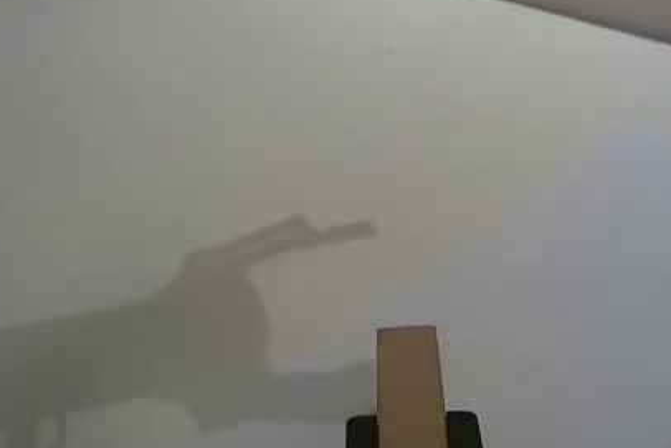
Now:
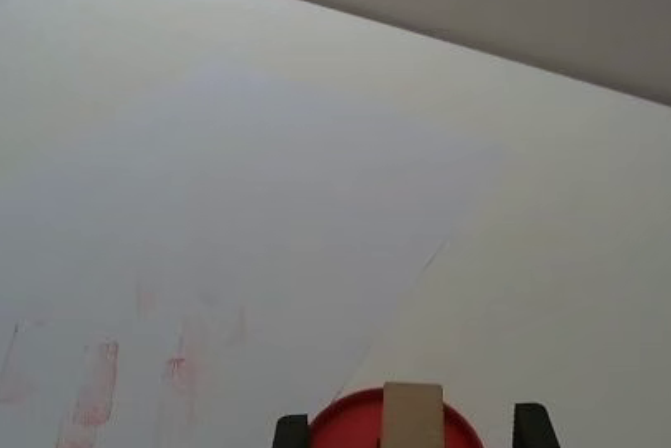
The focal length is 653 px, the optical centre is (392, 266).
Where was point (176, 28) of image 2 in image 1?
[570, 83]
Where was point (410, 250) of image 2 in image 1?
out of view
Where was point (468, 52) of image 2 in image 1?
out of view
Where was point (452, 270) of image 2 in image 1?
out of view
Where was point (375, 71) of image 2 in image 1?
out of view
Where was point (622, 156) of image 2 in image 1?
out of view
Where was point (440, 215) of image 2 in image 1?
out of view
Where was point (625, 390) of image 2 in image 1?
out of view
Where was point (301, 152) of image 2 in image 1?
out of view
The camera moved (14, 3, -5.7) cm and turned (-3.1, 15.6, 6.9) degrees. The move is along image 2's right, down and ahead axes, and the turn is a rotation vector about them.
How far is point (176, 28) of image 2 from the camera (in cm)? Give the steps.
In image 1: (570, 83)
Lens distortion: small
Corrected for the turn = (570, 83) rotated by (3.1, -15.6, -6.9) degrees = (365, 41)
Shift in x = 365 - 176 = 189 px
Pixels from centre = 365 - 392 = -27 px
Depth = (focal length × move right - pixels from centre × move ahead) / shift = (653 × 14 - (-27) × (-5.7)) / 189 = (9142 - 153.9) / 189 = 8988.1 / 189 = 47.6 cm
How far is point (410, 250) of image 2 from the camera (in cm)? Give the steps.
In image 1: out of view, so can't triangulate
Estimated depth ≈ 32.0 cm
